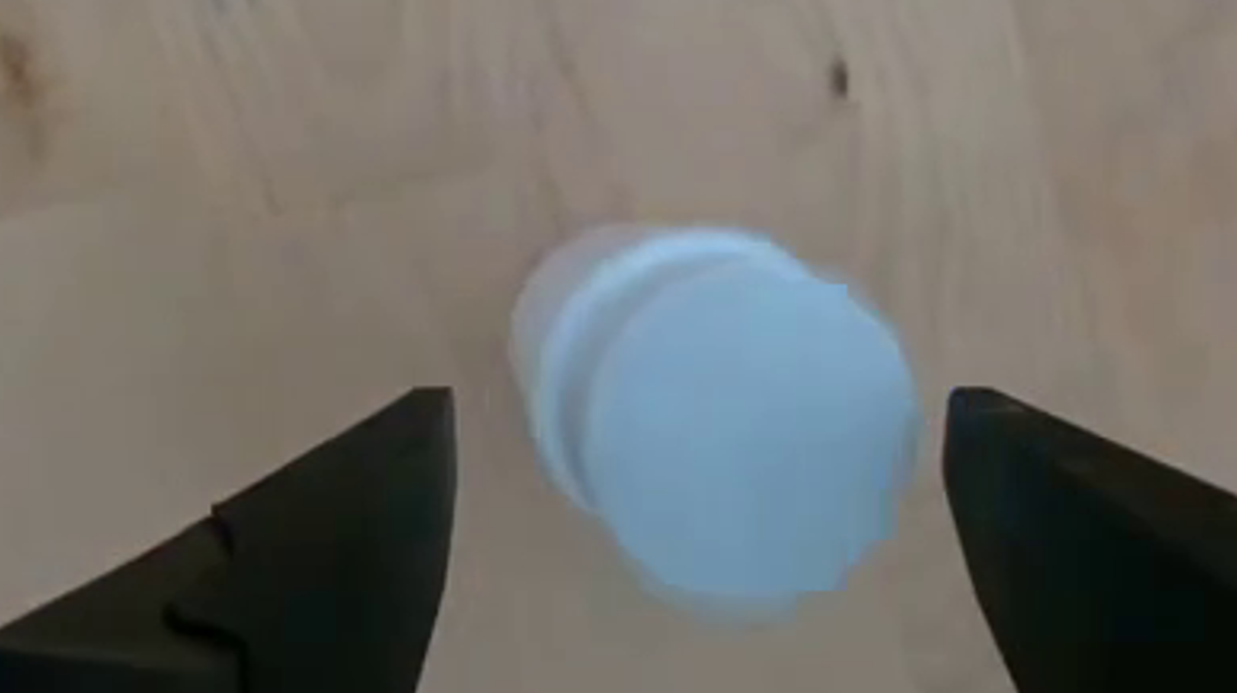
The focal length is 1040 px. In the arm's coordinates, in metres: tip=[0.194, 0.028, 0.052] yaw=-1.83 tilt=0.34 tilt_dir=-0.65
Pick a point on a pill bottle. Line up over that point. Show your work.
Pill bottle: at (711, 413)
Where the gripper would land: (697, 427)
Offset right in the image ~ -0.001 m
Offset up in the image ~ 0.004 m
Image right, in the arm's axes = (cos(yaw), sin(yaw)) = (cos(-1.83), sin(-1.83)) = (-0.256, -0.967)
Image up, in the arm's axes = (-sin(yaw), cos(yaw)) = (0.967, -0.256)
Move = offset right * image right + offset up * image up = -0.001 * (-0.256, -0.967) + 0.004 * (0.967, -0.256) = (0.004, 0.000) m
Goal = tip + move = (0.194, 0.028) + (0.004, 0.000) = (0.198, 0.028) m
Distance to move = sqrt(0.004**2 + 0.000**2) = 0.004 m
Lined up already (within 0.02 m)? 0.004 < 0.02, so yes
